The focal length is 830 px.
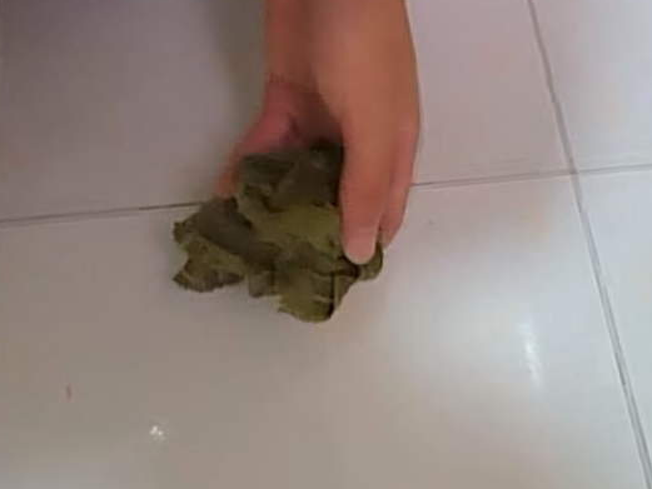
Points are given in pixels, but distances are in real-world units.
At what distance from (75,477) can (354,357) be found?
0.472ft

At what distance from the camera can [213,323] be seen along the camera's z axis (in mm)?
420

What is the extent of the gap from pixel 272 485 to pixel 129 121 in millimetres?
203

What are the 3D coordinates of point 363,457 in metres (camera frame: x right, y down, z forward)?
(0.018, 0.104, 0.406)

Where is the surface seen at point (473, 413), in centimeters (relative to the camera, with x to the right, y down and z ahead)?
(7.3, 8.3, 40.7)

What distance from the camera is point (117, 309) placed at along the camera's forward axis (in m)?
0.413

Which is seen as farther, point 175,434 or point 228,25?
point 228,25

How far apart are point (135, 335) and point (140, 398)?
0.031m

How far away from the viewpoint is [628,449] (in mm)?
391

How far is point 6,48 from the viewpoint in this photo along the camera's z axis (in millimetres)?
455

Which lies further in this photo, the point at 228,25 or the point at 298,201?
the point at 228,25

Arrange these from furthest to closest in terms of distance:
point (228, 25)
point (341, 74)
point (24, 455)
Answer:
1. point (228, 25)
2. point (24, 455)
3. point (341, 74)

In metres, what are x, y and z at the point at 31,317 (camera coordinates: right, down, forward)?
(-0.142, 0.035, 0.403)

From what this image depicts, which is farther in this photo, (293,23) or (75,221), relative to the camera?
(75,221)

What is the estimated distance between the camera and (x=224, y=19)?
468mm

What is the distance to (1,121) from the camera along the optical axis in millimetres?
438

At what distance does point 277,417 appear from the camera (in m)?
0.412

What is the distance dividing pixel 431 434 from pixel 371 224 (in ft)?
0.389

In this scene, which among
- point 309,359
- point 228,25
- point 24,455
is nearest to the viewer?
point 24,455

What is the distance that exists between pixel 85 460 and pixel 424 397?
0.165 metres

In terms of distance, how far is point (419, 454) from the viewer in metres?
0.403

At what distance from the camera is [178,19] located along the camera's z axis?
1.537ft
